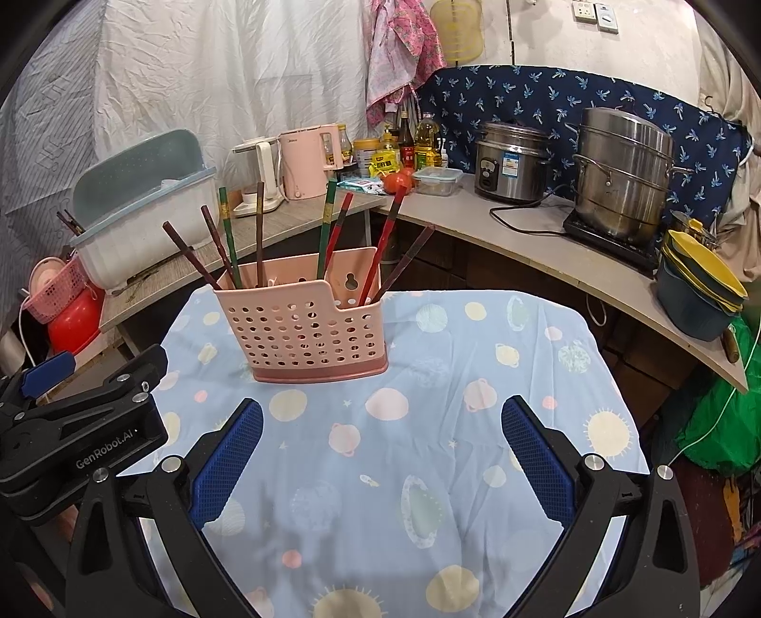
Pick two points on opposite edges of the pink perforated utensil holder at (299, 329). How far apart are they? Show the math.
Physical span ~ 15.9 cm
Edge pixels: (293, 256), (308, 382)
Apparent span = sqrt((308 - 293)**2 + (382 - 256)**2) = 127 px
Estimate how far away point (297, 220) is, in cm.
68.7
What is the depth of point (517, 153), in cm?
70.5
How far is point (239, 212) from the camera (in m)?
0.764
